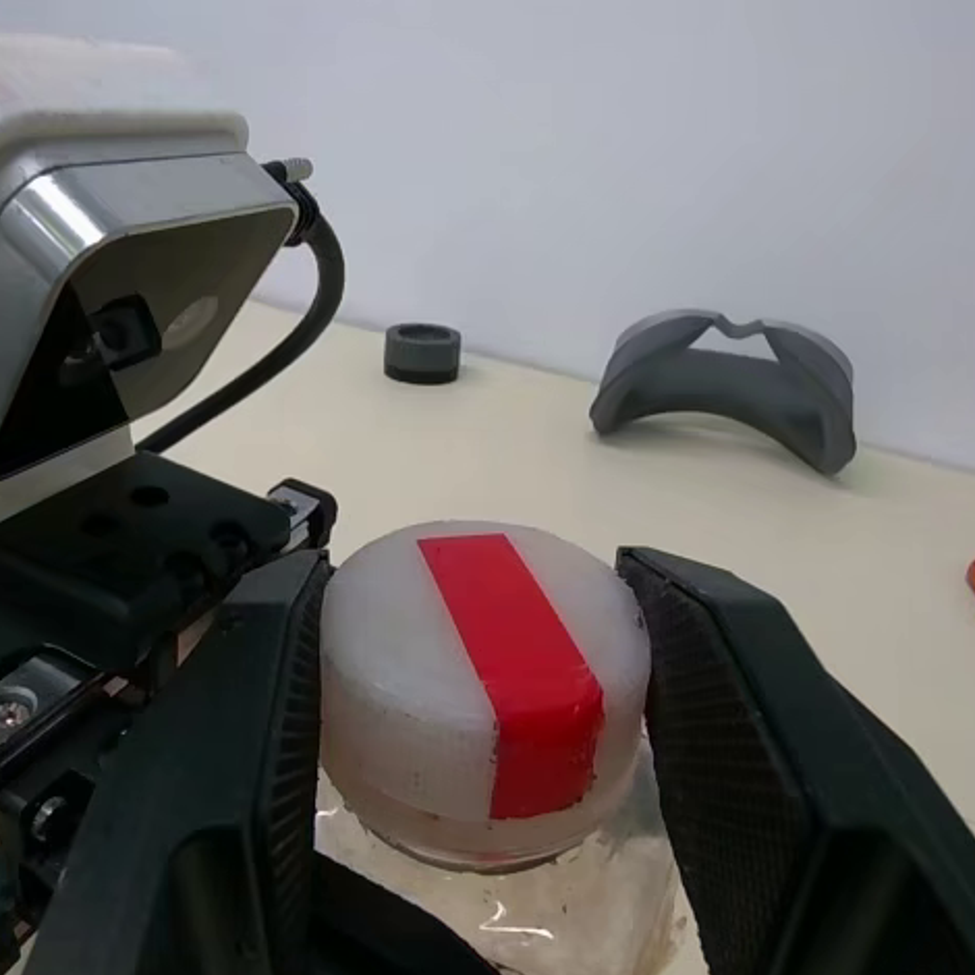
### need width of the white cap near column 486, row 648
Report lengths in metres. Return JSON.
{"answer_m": 0.034}

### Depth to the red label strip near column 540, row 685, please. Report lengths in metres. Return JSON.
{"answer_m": 0.080}

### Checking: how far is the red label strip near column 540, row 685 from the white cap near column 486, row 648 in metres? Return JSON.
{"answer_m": 0.007}

